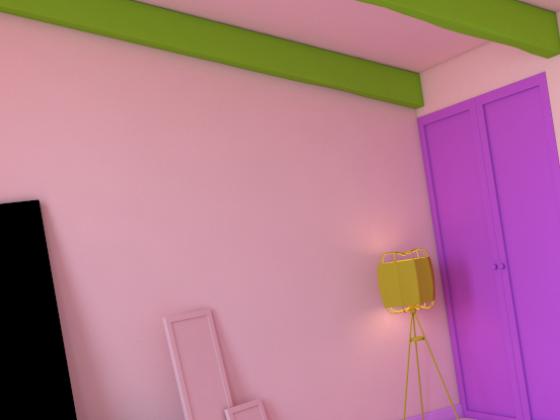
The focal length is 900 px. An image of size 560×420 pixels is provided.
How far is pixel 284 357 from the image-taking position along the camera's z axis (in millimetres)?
6907

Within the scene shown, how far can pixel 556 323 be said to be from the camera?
6286 mm

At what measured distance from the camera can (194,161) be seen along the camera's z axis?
679 cm

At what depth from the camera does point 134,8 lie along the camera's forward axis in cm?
659

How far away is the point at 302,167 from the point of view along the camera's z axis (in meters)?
7.14

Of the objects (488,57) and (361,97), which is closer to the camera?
(488,57)

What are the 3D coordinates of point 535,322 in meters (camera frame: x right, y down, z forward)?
(1.89, 0.83, 6.50)

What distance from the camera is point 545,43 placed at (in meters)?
5.86

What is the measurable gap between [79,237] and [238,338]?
1.38 meters

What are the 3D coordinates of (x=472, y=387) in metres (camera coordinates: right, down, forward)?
(1.60, 1.47, 7.33)

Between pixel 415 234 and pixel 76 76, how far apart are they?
117 inches

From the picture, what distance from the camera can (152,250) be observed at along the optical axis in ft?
21.6

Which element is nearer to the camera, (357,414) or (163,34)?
(163,34)

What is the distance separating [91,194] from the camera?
6469mm

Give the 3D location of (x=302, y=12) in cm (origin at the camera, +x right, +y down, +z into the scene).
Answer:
(16, -141, 646)

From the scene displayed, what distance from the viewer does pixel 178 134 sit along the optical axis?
266 inches

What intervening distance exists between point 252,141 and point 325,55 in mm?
924

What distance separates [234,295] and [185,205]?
759mm

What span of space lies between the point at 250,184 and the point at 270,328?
111cm

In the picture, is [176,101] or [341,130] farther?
[341,130]

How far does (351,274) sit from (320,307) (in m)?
0.38
